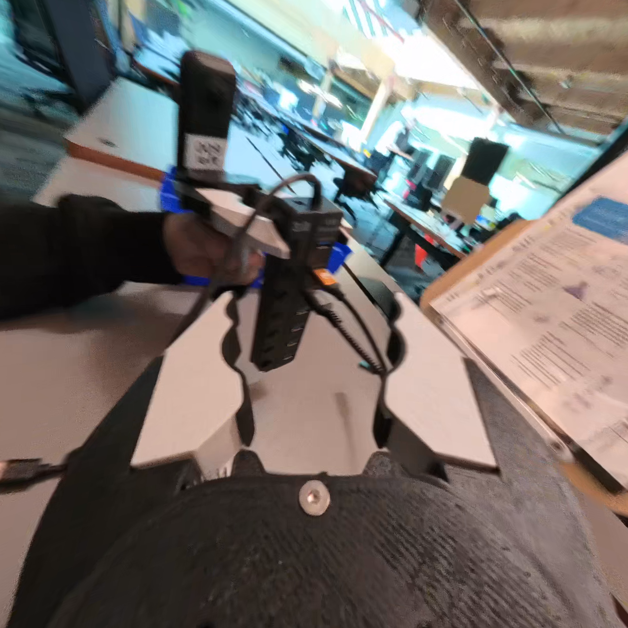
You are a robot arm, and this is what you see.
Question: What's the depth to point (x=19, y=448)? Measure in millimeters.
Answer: 188 mm.

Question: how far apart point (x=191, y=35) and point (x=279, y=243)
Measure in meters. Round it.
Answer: 6.87 m.

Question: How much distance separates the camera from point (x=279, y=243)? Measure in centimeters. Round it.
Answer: 16 cm.

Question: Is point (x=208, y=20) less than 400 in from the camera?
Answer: Yes.

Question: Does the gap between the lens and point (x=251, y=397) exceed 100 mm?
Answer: Yes.

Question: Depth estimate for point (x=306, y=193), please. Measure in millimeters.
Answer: 1043 mm.

